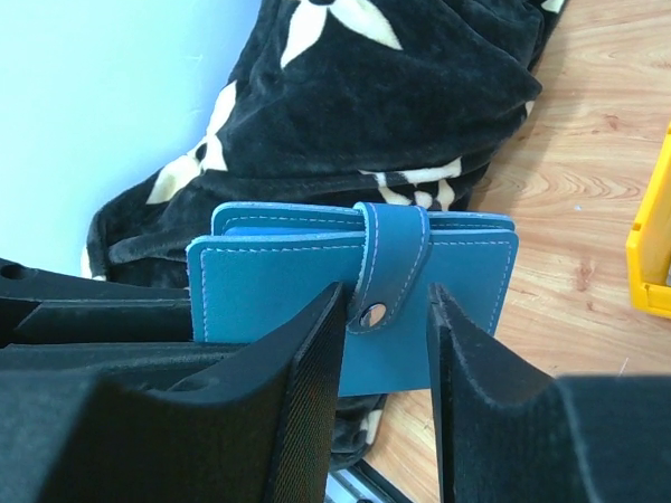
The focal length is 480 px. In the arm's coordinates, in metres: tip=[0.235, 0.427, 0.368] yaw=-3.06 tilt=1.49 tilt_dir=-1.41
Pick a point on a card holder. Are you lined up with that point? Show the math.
Card holder: pixel (281, 249)
Going straight down, the gripper lands at: (387, 298)
Error right in the image ≈ -0.011 m
Error up in the image ≈ 0.005 m
Image right, in the arm's axes = (cos(yaw), sin(yaw)) = (cos(-3.06), sin(-3.06)) = (-0.997, -0.082)
Image up, in the arm's axes = (-sin(yaw), cos(yaw)) = (0.082, -0.997)
Move = error right × image right + error up × image up = -0.011 × (-0.997, -0.082) + 0.005 × (0.082, -0.997) = (0.011, -0.004) m
Target = tip + move = (0.235, 0.427) + (0.011, -0.004) = (0.246, 0.423) m
Length of the move = √(0.011² + (-0.004)²) = 0.012 m
Lined up (within 0.02 m)? 0.012 < 0.02, so yes
